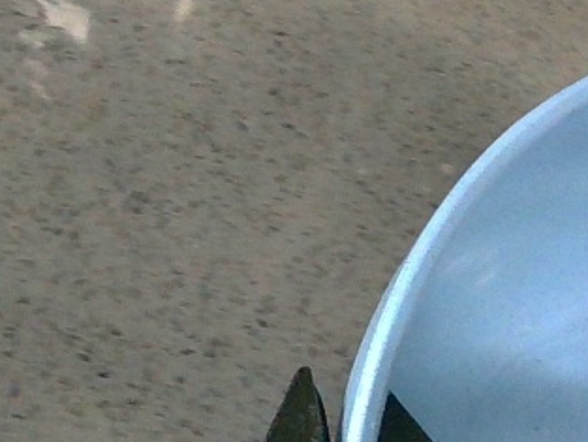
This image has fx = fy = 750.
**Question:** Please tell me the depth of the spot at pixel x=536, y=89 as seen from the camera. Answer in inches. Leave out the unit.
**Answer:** 9.7

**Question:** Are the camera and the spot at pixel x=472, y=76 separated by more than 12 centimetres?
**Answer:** yep

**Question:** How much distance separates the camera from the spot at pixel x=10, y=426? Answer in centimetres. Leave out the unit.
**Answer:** 17.0

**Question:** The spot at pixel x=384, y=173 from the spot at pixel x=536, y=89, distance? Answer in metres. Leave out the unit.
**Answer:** 0.065

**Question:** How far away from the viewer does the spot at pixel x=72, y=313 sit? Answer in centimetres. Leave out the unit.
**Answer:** 18.3

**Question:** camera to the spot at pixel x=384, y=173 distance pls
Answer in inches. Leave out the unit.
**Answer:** 8.7

